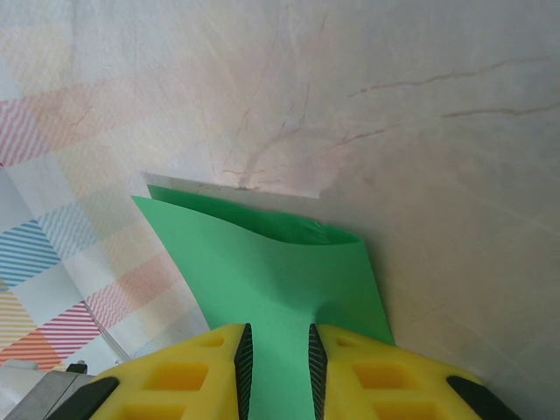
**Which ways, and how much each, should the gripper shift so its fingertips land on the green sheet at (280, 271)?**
left 0.000 m, up 0.019 m, forward 0.006 m

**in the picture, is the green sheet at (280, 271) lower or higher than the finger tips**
higher

